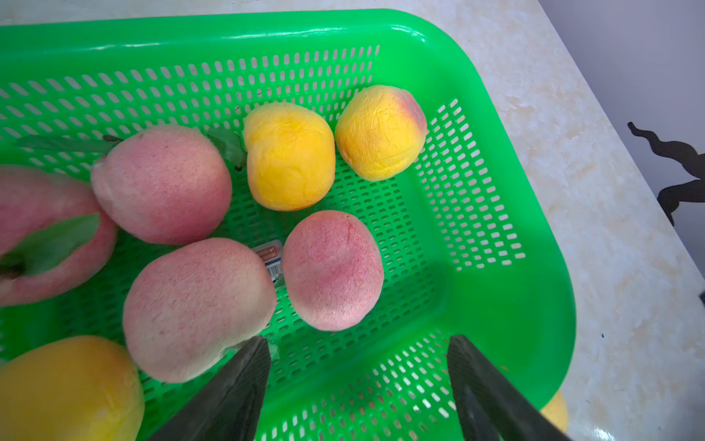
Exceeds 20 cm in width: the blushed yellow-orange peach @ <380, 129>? No.
